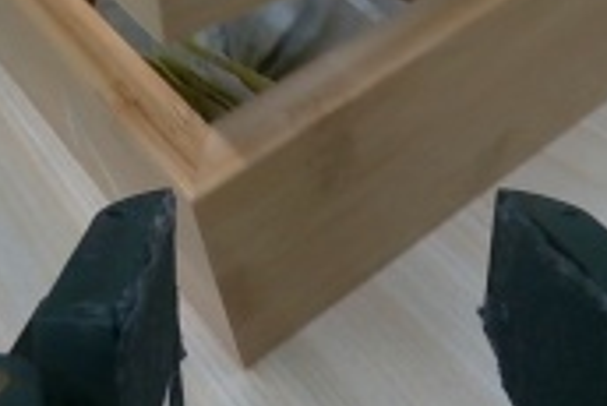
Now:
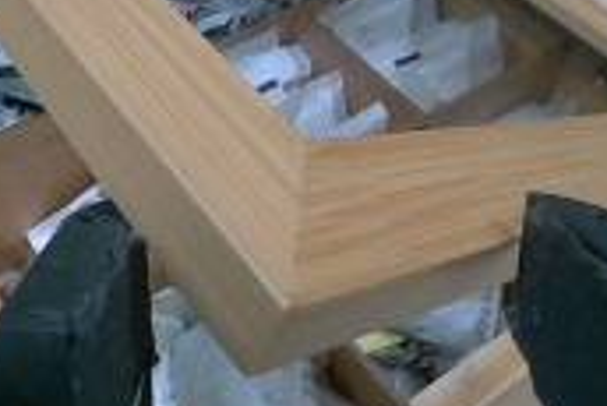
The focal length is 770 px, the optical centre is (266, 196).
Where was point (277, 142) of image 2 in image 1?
moved
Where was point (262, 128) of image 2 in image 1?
moved
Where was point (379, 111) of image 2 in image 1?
out of view
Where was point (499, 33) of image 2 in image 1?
out of view
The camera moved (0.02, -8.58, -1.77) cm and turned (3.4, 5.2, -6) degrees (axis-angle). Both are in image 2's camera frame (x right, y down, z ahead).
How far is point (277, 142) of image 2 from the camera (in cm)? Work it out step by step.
In image 1: it moved, so can't triangulate
Depth ≈ 9.9 cm
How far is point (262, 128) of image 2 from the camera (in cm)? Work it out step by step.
In image 1: it moved, so can't triangulate
Depth ≈ 10.1 cm
